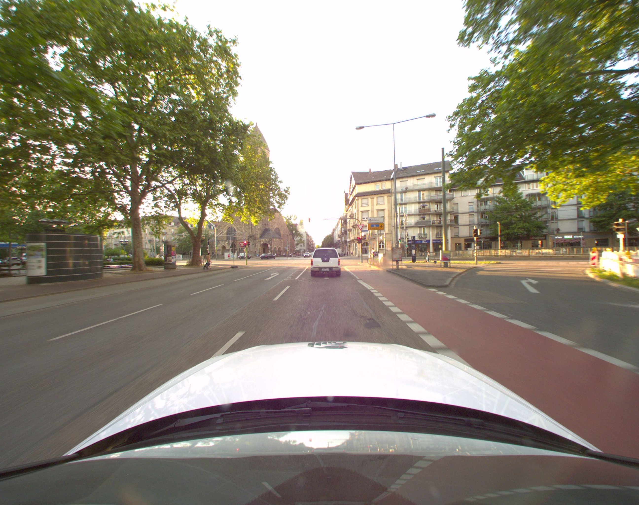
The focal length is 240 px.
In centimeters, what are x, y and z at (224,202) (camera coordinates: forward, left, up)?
(3274, 1364, 660)

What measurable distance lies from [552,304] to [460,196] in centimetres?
5651

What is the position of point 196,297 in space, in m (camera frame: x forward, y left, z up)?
(8.41, 4.49, -1.63)

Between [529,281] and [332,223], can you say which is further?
[332,223]

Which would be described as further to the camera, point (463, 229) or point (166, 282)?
point (463, 229)

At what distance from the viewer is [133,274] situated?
18689mm

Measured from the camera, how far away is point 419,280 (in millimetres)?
10940

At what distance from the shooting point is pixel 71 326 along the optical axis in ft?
18.0

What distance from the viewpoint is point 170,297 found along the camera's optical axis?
28.8ft

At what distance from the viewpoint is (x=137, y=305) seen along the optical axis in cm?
752

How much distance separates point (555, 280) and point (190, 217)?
1629 inches

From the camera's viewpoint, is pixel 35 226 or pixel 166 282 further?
pixel 35 226

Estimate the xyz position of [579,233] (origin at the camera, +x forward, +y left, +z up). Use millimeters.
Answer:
(46743, -50006, 3356)

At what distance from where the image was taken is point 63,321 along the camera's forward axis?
5.94 m

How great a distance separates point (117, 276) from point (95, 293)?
7.93 m

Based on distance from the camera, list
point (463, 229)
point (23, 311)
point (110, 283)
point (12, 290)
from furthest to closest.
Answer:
point (463, 229)
point (110, 283)
point (12, 290)
point (23, 311)

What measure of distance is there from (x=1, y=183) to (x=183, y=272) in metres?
13.1

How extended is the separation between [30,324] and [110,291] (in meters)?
6.69

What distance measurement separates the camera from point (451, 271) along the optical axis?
1468 centimetres

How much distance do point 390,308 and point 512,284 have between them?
287 inches

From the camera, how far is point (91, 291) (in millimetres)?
11778

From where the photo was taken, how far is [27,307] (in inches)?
329

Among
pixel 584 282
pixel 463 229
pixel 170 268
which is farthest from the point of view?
pixel 463 229
